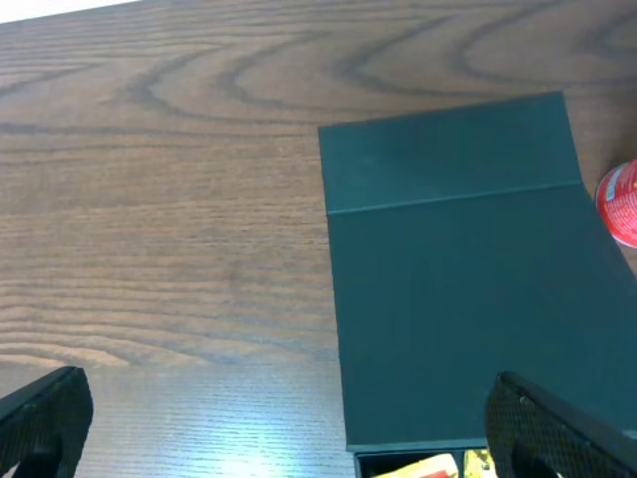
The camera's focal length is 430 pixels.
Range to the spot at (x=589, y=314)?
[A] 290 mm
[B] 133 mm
A
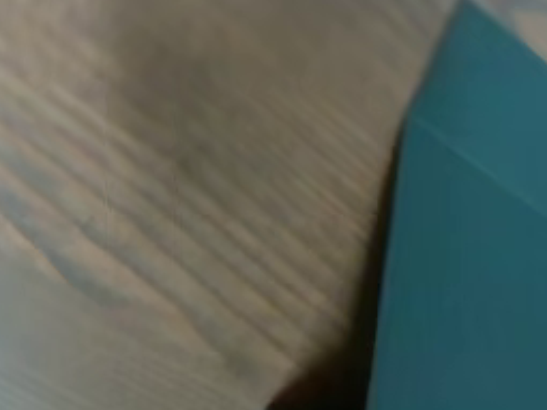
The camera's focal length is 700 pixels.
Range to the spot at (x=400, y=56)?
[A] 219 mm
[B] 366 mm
B
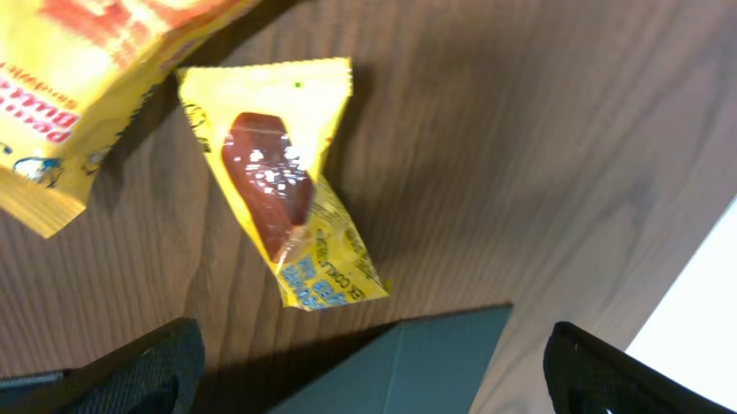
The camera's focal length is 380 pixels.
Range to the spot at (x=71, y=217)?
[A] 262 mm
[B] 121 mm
B
